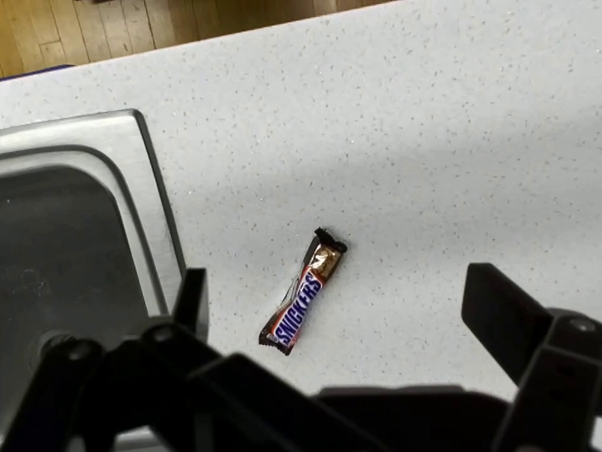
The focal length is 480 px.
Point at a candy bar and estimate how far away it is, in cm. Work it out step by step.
Location: (302, 297)
Endpoints: (274, 346), (333, 236)
Size in the image = sqrt((333 - 274)^2 + (346 - 236)^2) = 125 px
Physical size: about 12.3 cm
Distance from the camera = focal length * physical size / size in the image = 480 * 12.3 / 125 = 47.2 cm
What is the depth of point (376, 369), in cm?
49.2
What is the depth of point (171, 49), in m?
0.40
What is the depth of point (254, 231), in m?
0.45
